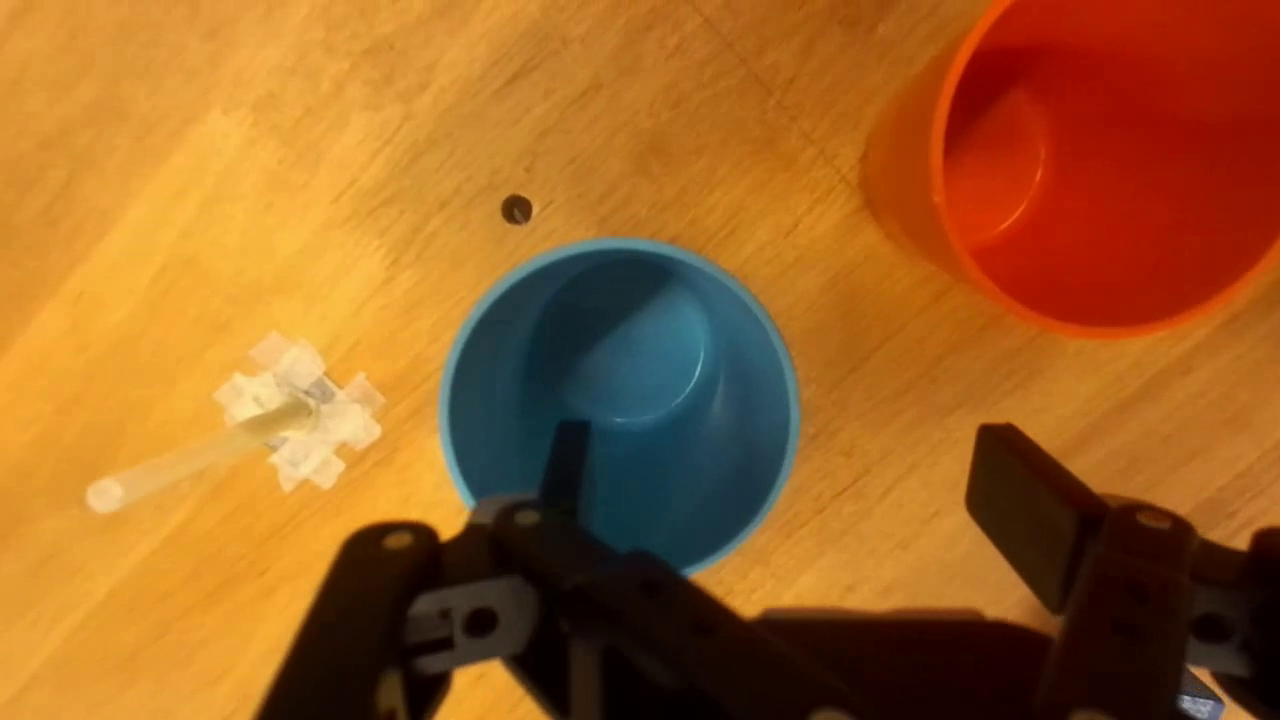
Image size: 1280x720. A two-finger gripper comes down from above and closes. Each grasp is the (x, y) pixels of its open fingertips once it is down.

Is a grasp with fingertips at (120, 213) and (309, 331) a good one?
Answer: No

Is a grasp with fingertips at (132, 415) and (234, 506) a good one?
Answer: Yes

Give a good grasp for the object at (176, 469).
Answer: [[128, 436], [236, 506]]

